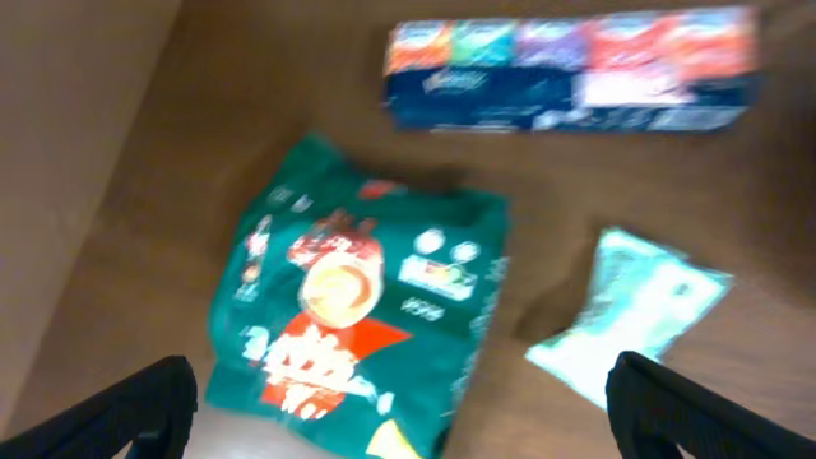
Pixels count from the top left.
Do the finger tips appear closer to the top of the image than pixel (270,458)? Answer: yes
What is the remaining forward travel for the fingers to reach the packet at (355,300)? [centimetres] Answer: approx. 17.1 centimetres
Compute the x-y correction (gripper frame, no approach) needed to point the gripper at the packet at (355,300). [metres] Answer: left: 0.038 metres, down: 0.101 metres
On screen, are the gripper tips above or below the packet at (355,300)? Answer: below
